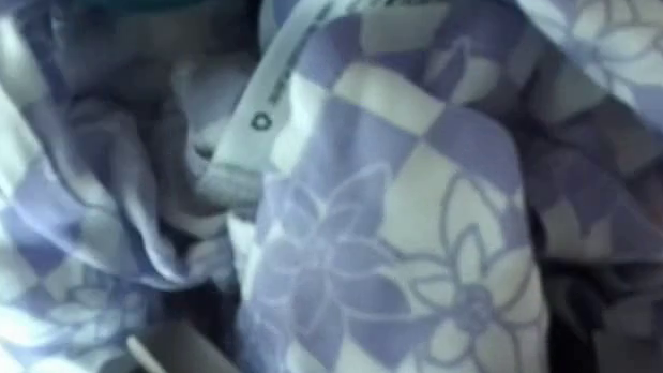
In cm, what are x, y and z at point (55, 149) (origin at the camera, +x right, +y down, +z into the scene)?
(-4.9, -0.7, 13.4)

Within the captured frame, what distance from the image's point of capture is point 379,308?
124mm

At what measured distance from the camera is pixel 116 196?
0.140 metres

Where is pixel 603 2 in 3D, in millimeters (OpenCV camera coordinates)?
(40, -27, 126)

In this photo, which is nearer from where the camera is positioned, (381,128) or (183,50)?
(381,128)

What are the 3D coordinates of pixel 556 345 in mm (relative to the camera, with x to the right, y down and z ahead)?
(37, 27, 138)

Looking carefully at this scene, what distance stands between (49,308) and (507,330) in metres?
0.081

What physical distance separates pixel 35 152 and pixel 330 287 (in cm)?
5.6

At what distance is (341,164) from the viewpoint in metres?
0.129

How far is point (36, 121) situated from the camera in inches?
5.28

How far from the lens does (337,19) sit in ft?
0.429

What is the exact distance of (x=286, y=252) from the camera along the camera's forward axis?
13.0cm

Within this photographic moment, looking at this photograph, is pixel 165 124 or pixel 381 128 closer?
pixel 381 128

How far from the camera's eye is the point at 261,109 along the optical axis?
5.39 inches

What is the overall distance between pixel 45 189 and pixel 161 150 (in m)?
0.024

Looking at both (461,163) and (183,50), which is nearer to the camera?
(461,163)

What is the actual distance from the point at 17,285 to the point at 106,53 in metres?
0.047

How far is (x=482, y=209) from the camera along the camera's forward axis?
0.125 m

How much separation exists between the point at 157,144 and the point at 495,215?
0.063m

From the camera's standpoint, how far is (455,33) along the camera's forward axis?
13.3 cm

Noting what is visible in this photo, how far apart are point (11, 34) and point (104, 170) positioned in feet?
0.095
